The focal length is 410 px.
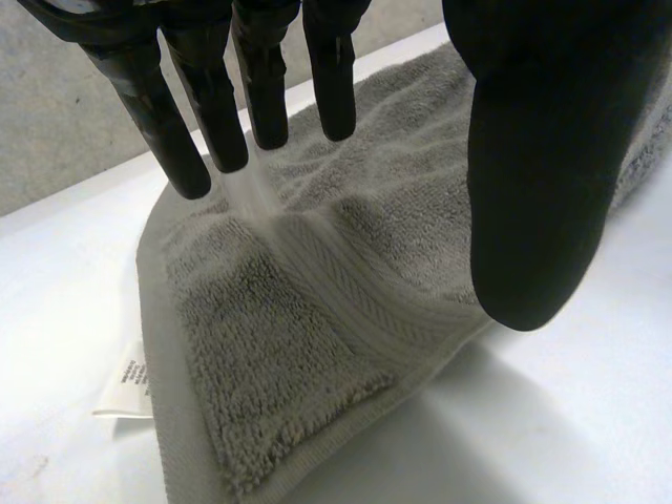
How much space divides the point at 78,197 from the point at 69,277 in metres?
0.251

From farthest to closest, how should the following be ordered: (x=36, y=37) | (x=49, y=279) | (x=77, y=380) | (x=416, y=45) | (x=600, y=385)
(x=416, y=45)
(x=36, y=37)
(x=49, y=279)
(x=77, y=380)
(x=600, y=385)

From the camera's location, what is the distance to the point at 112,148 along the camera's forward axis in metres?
0.622

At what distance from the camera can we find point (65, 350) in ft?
0.840

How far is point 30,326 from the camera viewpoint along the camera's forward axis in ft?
0.935

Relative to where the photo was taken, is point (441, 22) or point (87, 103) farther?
point (441, 22)

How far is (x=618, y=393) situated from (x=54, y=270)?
0.401 metres

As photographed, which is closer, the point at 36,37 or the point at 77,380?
the point at 77,380

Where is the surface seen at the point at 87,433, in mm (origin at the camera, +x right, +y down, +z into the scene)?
(-125, 89, 205)

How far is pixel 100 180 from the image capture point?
0.576 meters

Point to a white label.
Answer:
(126,387)

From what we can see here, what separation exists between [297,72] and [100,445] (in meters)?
0.656

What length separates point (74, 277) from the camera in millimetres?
326

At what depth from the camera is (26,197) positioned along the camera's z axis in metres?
0.595

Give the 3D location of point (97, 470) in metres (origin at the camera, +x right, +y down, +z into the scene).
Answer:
(-0.110, 0.099, 0.187)

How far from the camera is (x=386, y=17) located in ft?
2.454

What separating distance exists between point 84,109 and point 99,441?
55.1 centimetres

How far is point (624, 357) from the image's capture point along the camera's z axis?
174 mm
